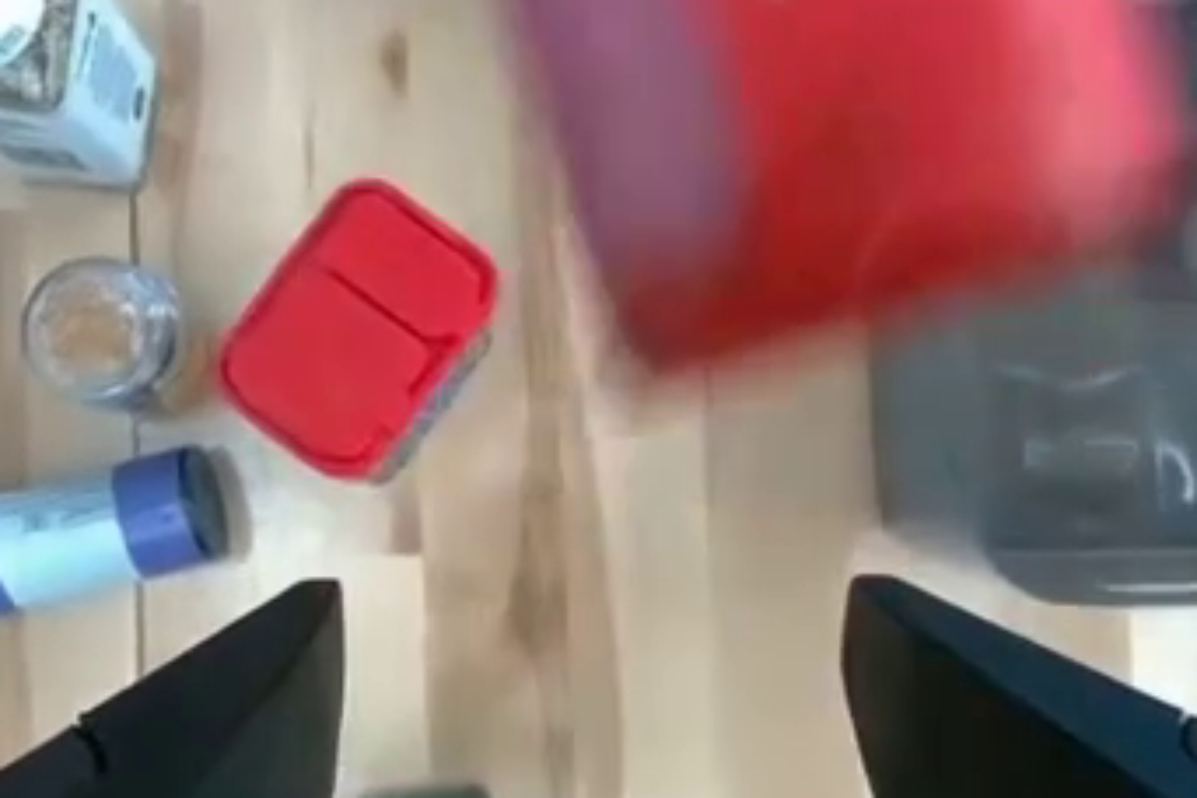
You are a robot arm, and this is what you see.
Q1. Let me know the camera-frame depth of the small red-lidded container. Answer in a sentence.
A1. It's about 273 mm away.

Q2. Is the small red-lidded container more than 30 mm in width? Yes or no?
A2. yes

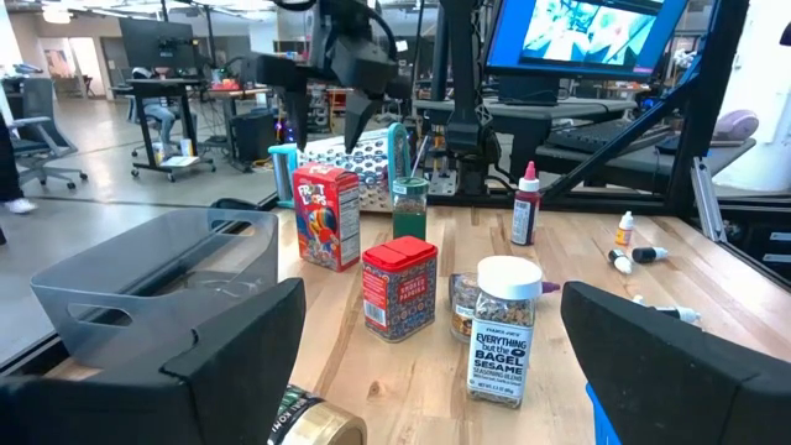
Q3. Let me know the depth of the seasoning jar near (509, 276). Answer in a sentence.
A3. It's about 299 mm away.

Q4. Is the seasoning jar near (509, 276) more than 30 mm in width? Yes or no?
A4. yes

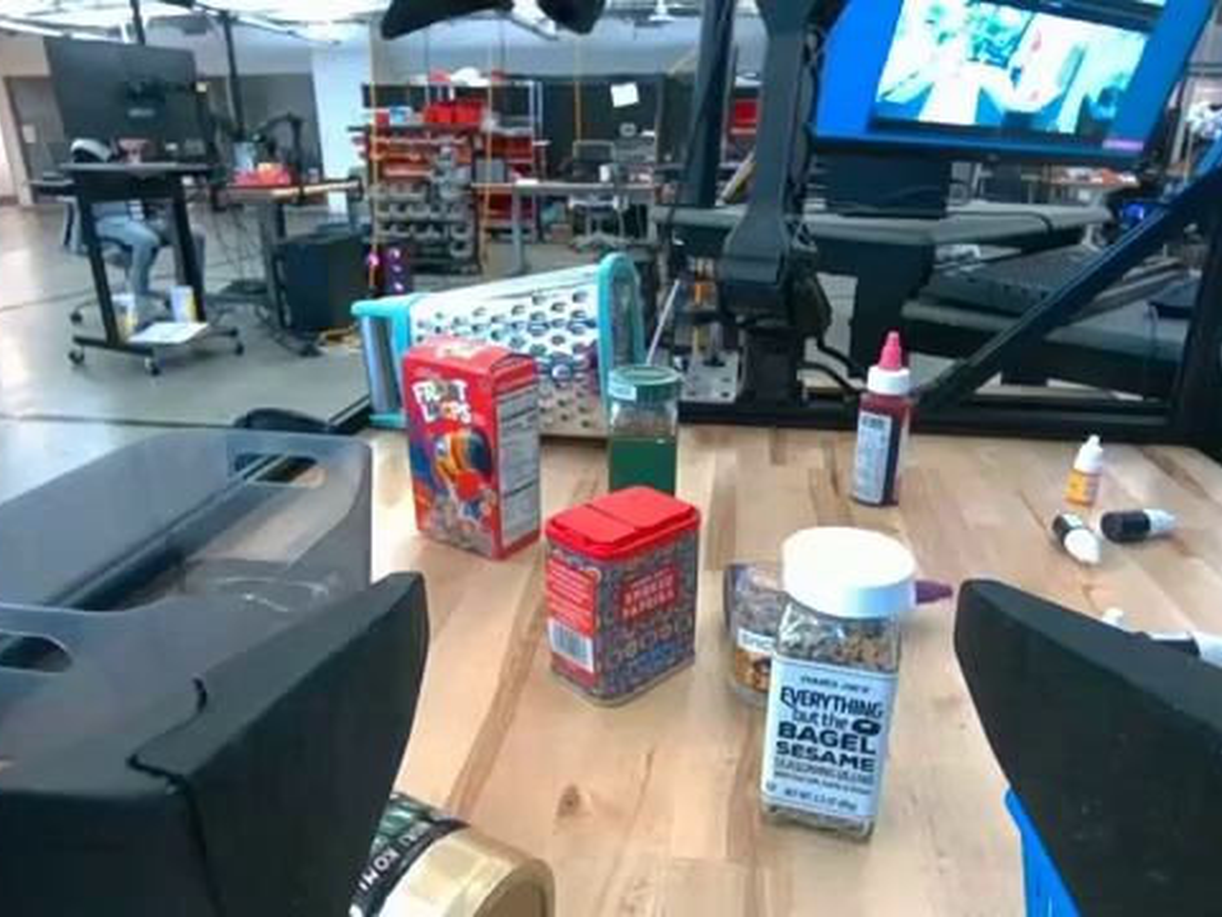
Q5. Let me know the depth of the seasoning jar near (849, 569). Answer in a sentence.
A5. It's about 299 mm away.

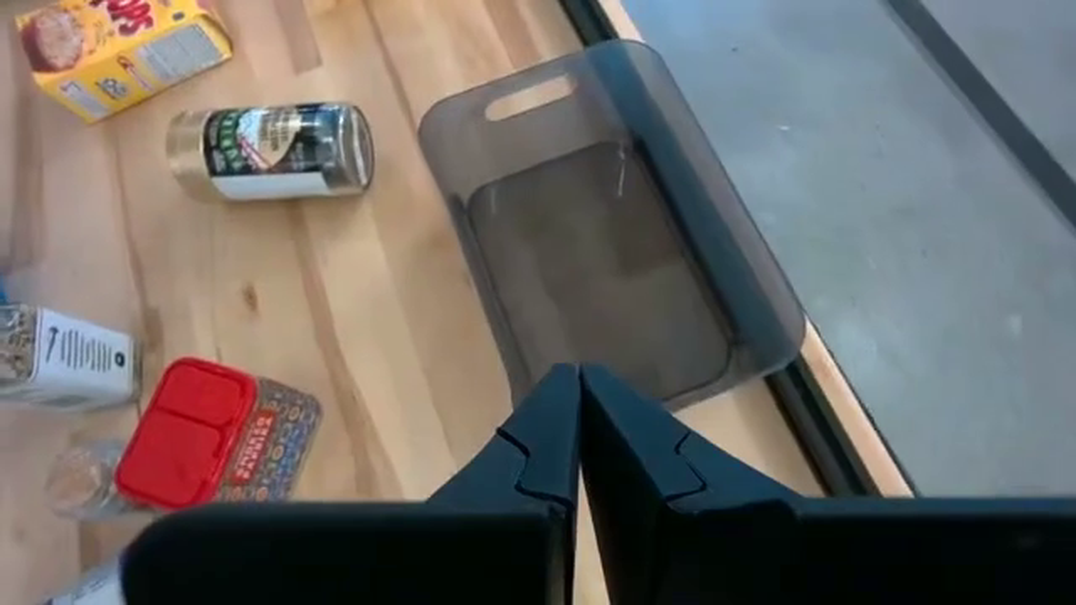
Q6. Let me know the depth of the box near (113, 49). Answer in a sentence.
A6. It's about 379 mm away.

